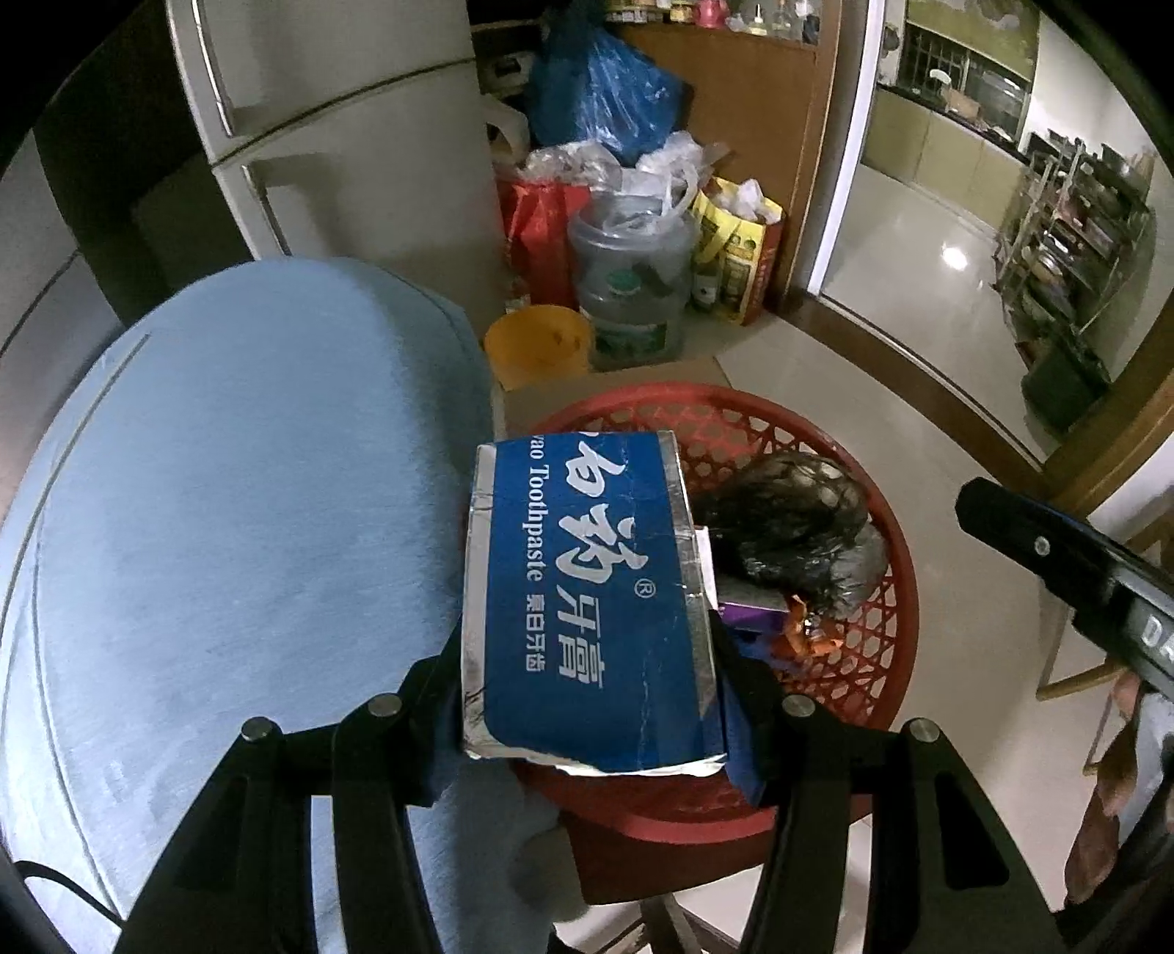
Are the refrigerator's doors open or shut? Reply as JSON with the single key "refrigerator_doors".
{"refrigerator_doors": "shut"}
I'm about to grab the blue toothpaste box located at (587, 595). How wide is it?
Around 5.4 centimeters.
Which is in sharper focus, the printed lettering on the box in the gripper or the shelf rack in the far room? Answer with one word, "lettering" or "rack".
Lettering
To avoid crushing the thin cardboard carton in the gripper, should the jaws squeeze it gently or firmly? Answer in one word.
Gently
